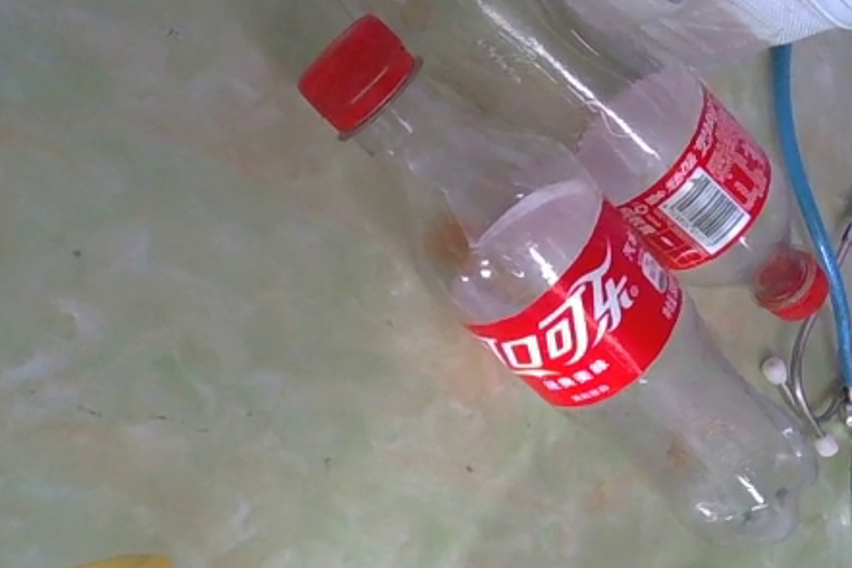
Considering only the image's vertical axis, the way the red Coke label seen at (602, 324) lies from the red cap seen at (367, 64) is down.
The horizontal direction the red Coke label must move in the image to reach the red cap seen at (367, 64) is left.
